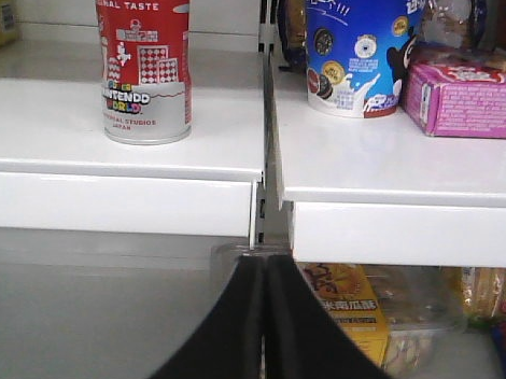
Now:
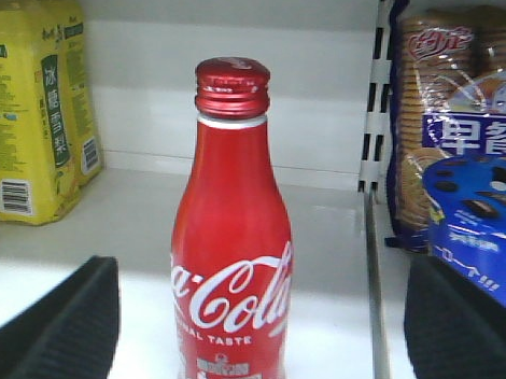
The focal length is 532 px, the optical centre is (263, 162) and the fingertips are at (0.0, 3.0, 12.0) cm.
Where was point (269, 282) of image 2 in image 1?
out of view
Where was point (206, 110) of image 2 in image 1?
out of view
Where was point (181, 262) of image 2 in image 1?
out of view
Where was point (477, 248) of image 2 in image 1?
out of view
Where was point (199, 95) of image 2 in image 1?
out of view
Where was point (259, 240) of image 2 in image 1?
out of view
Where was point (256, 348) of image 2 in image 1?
[163, 18]
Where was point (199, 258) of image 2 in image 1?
out of view
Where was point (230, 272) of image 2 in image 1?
out of view
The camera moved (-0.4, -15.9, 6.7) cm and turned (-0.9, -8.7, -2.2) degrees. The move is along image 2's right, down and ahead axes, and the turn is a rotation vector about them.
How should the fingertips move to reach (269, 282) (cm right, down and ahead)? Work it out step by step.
In image 1: out of view, so can't triangulate
Depth ≈ 21.1 cm
Right of the camera = (x − centre x) × depth ÷ focal length = (269 − 263) × 21.1 ÷ 532 = 0.2 cm
Down from the camera = (y − centre y) × depth ÷ focal length = (282 − 162) × 21.1 ÷ 532 = 4.8 cm
Offset = (right, down, depth) − fingertips = (0.2, 4.8, 21.1) − (0.0, 3.0, 12.0) = (0.2, 1.8, 9.1) cm
Between the fingers? no
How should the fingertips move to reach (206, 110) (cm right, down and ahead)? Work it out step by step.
In image 1: out of view, so can't triangulate
Depth ≈ 19.2 cm
Right of the camera = (x − centre x) × depth ÷ focal length = (206 − 263) × 19.2 ÷ 532 = -2.1 cm
Down from the camera = (y − centre y) × depth ÷ focal length = (110 − 162) × 19.2 ÷ 532 = -1.9 cm
Offset = (right, down, depth) − fingertips = (-2.1, -1.9, 19.2) − (0.0, 3.0, 12.0) = (-2.1, -4.9, 7.2) cm
Between the fingers? no
